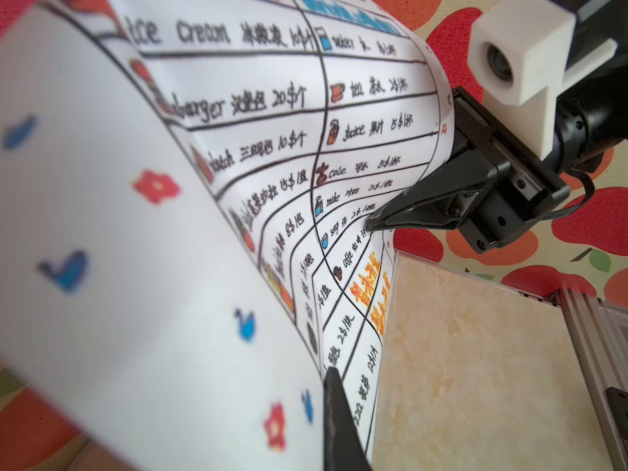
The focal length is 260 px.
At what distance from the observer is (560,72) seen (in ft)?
0.34

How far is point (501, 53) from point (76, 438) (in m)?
0.59

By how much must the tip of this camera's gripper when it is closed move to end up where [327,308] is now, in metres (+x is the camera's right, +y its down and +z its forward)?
(0.004, -0.014, 0.039)

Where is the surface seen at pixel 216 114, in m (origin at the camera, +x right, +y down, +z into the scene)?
(-0.025, -0.029, 0.068)

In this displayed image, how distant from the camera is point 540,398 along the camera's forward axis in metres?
0.44

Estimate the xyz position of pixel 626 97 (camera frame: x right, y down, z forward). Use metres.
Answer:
(0.181, -0.075, 0.144)

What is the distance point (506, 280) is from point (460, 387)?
342mm

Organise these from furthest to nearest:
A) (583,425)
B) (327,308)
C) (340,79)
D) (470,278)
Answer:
(470,278) > (583,425) > (327,308) > (340,79)

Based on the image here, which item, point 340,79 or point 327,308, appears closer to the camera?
point 340,79

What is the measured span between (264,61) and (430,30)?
497 mm

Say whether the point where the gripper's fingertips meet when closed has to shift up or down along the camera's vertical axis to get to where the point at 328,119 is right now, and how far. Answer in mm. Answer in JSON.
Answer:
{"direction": "up", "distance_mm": 88}

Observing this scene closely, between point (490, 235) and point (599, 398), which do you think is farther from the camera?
point (599, 398)

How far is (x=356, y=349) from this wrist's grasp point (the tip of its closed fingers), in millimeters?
53

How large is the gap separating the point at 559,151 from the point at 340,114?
0.487ft

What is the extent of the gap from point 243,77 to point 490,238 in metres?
0.17

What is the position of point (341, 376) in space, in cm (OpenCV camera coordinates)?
(1.4, 6.5, 13.0)

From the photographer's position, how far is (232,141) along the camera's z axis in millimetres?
74

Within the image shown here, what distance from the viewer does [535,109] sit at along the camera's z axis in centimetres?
12.6

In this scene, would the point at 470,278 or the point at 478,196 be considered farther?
the point at 470,278

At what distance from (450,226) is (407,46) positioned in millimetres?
107

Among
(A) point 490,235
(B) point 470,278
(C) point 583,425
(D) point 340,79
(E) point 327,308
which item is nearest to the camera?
(D) point 340,79

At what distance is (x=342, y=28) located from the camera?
91mm

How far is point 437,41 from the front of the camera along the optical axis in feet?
1.42

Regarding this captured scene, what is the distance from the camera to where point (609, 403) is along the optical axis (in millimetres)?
435

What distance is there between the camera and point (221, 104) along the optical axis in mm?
68

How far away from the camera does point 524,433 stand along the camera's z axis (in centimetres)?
40.4

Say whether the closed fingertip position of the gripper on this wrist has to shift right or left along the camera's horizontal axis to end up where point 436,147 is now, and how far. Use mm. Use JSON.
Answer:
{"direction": "right", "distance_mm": 63}
